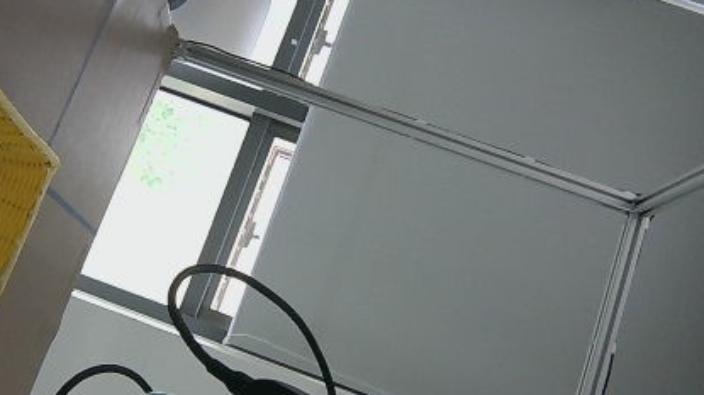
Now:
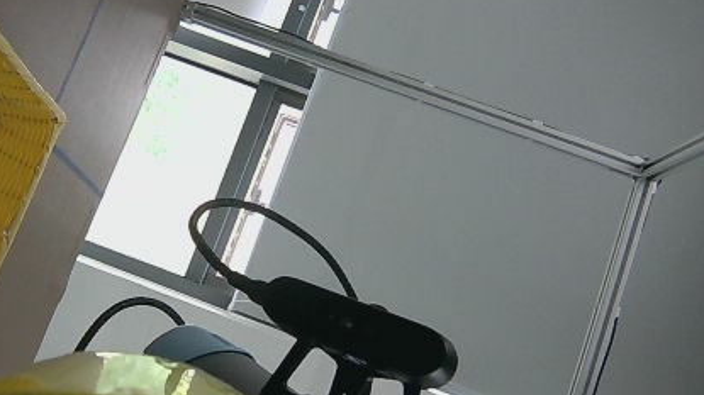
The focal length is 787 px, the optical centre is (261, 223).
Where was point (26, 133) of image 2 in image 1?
[19, 177]
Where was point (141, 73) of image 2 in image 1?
[135, 112]
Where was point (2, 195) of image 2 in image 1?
out of view
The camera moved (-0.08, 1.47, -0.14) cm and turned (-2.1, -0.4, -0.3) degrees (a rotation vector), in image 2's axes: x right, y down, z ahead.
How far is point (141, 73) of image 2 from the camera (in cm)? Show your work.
Same point in image 1: (135, 112)
Lens distortion: small
With the camera's turn undone = (135, 112) rotated by (2.1, 0.4, 0.3) degrees = (141, 82)
Parallax in y = 82 - 73 = 9 px, too small to triangulate
Estimated depth: about 139.0 cm
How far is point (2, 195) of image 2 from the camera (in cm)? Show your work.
Same point in image 1: out of view, so can't triangulate
Estimated depth: about 86.2 cm
